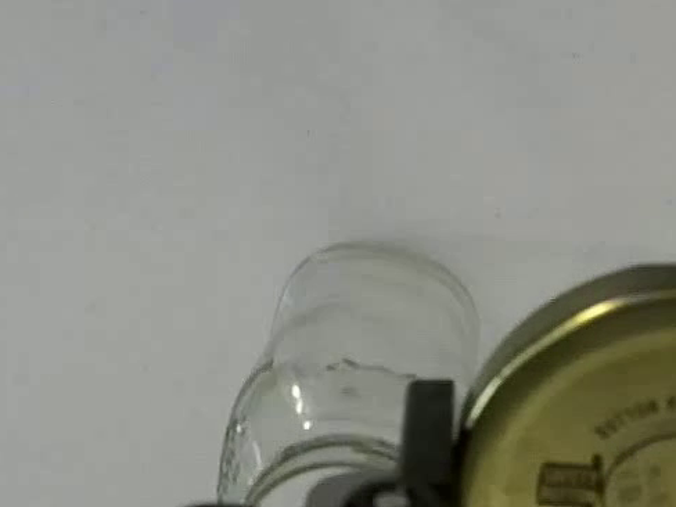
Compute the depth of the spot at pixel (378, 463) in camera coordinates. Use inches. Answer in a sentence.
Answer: The estimated depth of the spot at pixel (378, 463) from the camera is 10.0 inches.
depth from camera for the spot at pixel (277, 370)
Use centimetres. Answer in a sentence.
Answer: The spot at pixel (277, 370) sits 31.4 centimetres from the camera.
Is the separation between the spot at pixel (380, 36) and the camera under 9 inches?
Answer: No.
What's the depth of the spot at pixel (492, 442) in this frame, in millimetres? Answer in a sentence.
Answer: The distance between the lens and the spot at pixel (492, 442) is 135 millimetres.
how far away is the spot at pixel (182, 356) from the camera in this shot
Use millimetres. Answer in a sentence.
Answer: Relative to the camera, the spot at pixel (182, 356) sits at a depth of 445 millimetres.
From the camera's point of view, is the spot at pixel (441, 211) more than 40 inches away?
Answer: No.
